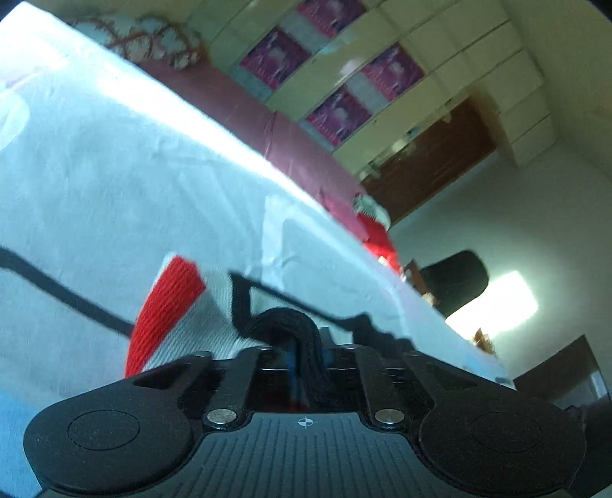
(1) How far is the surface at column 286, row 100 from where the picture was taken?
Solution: Maybe 2158 mm.
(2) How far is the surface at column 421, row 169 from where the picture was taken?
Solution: Maybe 3206 mm.
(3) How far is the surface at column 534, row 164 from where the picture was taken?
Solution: Maybe 2472 mm.
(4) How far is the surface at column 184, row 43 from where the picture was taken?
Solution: Maybe 1018 mm.
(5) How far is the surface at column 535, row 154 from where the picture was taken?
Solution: Maybe 2458 mm.
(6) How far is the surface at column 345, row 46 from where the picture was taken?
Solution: Maybe 1815 mm.
